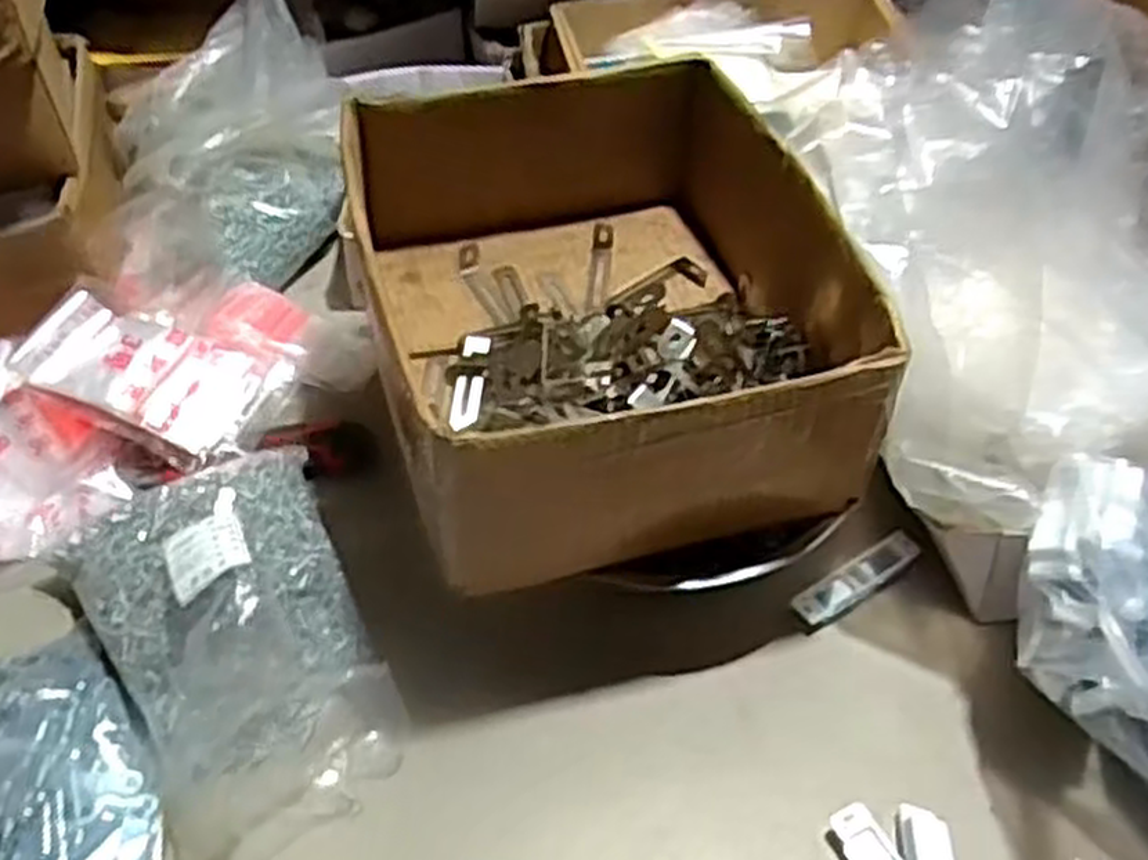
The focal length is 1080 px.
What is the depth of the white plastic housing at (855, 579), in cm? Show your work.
Edge pixels: (799, 618), (915, 542)
True size ≈ 8.6 cm
Size in pixels = √((915 − 799)² + (618 − 542)²) = 139 px
Depth = focal length × true size / size in pixels = 1080 × 8.6 / 139 = 66.8 cm
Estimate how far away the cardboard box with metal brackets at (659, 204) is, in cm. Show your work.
Edge pixels: (390, 423), (890, 299)
True size ≈ 30.6 cm
Size in pixels = √((890 − 390)² + (423 − 299)²) = 515 px
Depth = focal length × true size / size in pixels = 1080 × 30.6 / 515 = 64.2 cm
